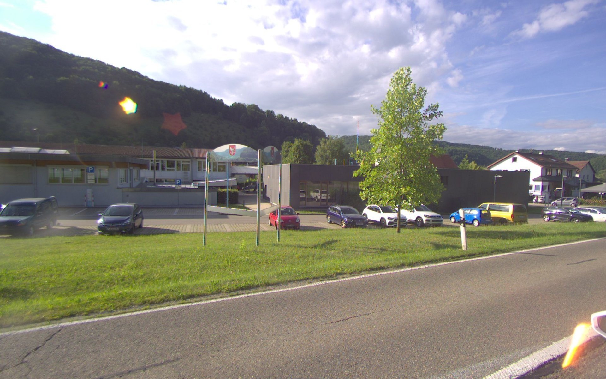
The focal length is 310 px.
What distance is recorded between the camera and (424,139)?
1430cm

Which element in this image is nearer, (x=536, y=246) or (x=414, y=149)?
(x=536, y=246)

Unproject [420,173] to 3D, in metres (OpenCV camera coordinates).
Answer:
(5.29, -0.81, 14.22)

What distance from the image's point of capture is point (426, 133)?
14.5m

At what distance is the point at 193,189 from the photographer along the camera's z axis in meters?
34.0

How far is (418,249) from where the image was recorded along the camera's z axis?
871 cm

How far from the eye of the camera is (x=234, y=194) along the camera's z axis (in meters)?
42.2

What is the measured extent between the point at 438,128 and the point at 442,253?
8.05m

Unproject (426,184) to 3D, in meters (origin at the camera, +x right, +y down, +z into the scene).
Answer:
(5.90, -0.34, 15.07)

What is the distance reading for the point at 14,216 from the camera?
15.8 meters

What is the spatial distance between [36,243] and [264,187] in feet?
112

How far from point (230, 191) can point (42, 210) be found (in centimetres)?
2493

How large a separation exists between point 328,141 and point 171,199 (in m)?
51.1

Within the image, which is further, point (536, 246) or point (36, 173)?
point (36, 173)

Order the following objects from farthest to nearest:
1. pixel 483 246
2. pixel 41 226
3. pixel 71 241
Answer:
pixel 41 226
pixel 71 241
pixel 483 246

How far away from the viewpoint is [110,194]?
30.6 metres

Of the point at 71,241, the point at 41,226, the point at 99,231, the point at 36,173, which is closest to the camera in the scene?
the point at 71,241

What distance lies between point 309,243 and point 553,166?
7945cm

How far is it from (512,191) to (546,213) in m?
13.1

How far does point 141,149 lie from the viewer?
49090 millimetres

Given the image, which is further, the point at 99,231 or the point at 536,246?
the point at 99,231

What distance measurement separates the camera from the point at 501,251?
806cm

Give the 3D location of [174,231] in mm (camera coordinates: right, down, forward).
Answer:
(-7241, 2140, 17207)
